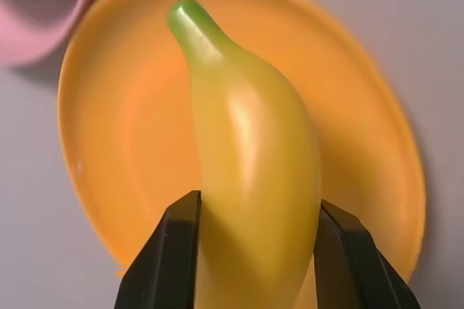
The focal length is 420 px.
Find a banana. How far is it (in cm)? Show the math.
Position in the image: (255, 135)
Opposite edges: (202, 190), (319, 182)
Size in the image = √((319 - 202)² + (190 - 182)²) = 117 px
Actual size ≈ 3.1 cm
Distance from the camera = focal length × actual size / size in the image = 420 × 3.1 / 117 = 11.1 cm
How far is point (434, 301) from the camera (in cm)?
18.8
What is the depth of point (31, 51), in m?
0.228
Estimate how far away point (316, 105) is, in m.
0.174
